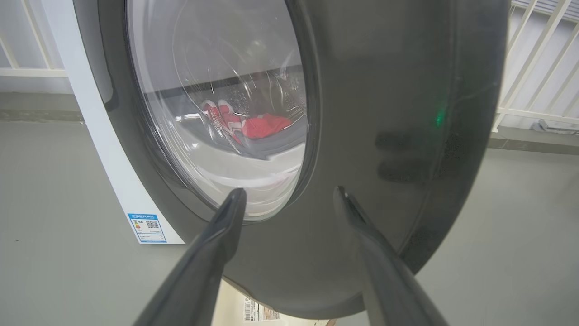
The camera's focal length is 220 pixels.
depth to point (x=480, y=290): 55.2cm
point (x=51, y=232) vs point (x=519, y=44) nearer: point (x=51, y=232)
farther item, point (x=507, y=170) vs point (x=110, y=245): point (x=507, y=170)
